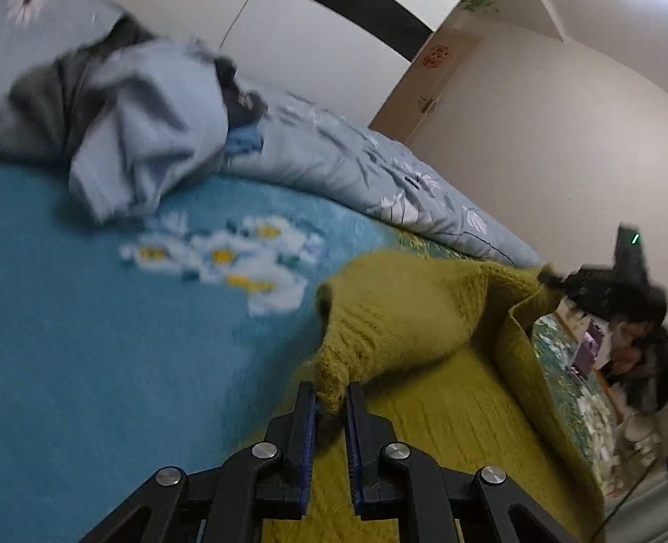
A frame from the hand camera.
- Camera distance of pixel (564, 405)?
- 40.5 cm.
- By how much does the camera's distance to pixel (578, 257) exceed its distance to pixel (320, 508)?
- 155.1 cm.
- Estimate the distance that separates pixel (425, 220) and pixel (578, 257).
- 187.5 cm.
